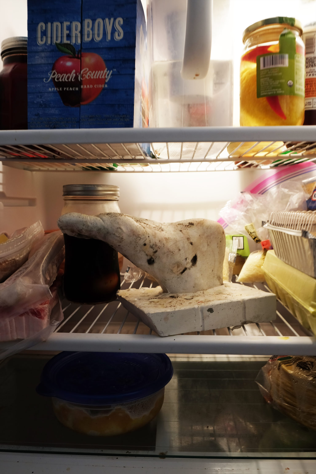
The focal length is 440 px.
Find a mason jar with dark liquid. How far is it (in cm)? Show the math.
Pixel: (90, 252)
Endpoints: (89, 184), (91, 304)
Apparent size = √((91 - 89)² + (304 - 184)²) = 120 px
Real size ≈ 16.5 cm
Distance from the camera = focal length · real size / apparent size = 440 · 16.5 / 120 = 60.5 cm
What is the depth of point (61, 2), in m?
0.525
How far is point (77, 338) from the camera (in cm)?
51.4
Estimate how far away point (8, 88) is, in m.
0.572
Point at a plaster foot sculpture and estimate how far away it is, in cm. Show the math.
Pixel: (175, 273)
Endpoints: (71, 213), (272, 319)
Apparent size = √((272 - 71)² + (319 - 213)²) = 227 px
Real size ≈ 28.6 cm
Distance from the camera = focal length · real size / apparent size = 440 · 28.6 / 227 = 55.4 cm
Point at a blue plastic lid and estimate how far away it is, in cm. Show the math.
Pixel: (104, 376)
Endpoints: (40, 380), (172, 373)
Apparent size = √((172 - 40)² + (380 - 373)²) = 132 px
Real size ≈ 18.7 cm
Distance from the camera = focal length · real size / apparent size = 440 · 18.7 / 132 = 62.3 cm
